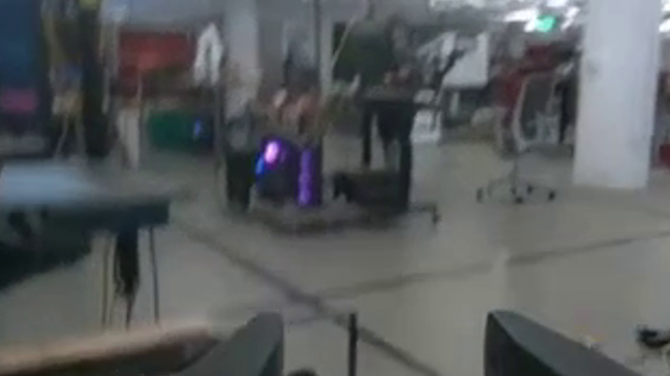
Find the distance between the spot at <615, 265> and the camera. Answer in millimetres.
The camera is 4144 mm from the spot at <615, 265>.

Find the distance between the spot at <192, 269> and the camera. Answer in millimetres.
The camera is 4143 mm from the spot at <192, 269>.

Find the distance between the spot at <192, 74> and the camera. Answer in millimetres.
The camera is 5451 mm from the spot at <192, 74>.

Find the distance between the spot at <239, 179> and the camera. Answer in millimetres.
The camera is 5396 mm from the spot at <239, 179>.

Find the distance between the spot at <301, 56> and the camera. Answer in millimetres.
The camera is 5591 mm from the spot at <301, 56>.

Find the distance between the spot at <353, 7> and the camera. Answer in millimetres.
The camera is 5569 mm from the spot at <353, 7>.

